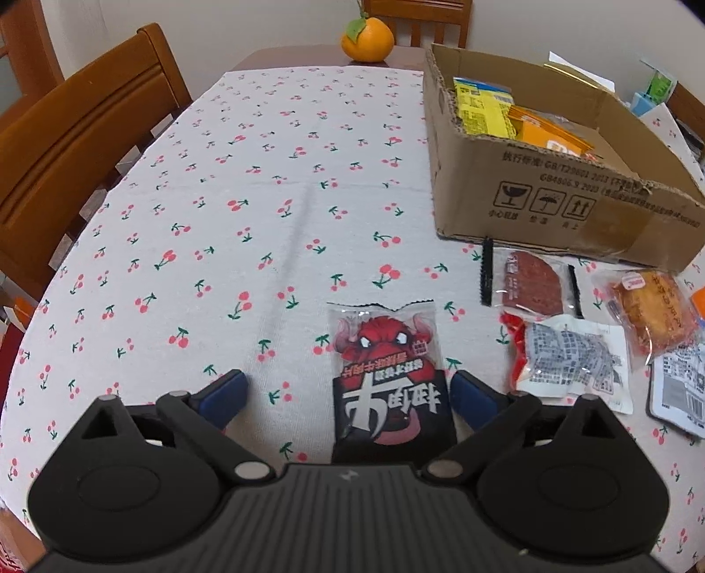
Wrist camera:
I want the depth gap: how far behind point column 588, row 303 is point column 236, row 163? 8.2 cm.
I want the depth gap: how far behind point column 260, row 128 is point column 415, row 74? 8.9 cm.
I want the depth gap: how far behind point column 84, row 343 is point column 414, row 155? 9.2 cm.
